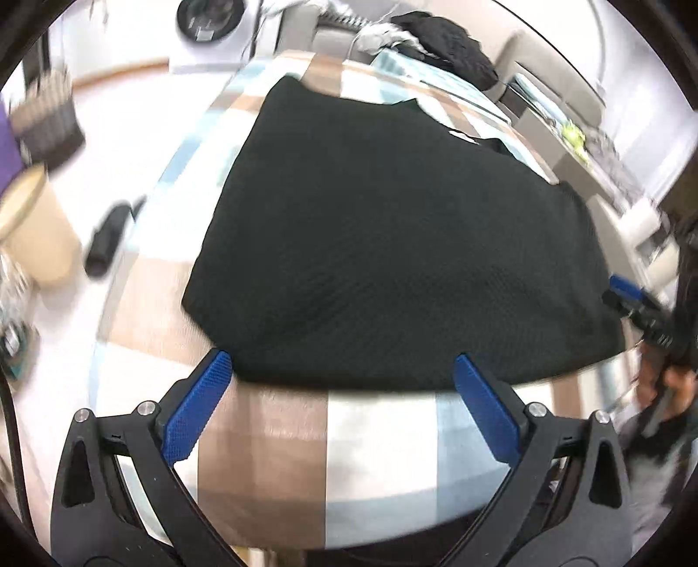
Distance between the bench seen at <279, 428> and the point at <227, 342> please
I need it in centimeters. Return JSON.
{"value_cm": 5.2}
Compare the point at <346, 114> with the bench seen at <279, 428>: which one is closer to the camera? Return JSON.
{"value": "bench seen at <279, 428>"}
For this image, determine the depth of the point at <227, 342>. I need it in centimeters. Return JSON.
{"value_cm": 12.5}
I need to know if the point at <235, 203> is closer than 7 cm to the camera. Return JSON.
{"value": false}
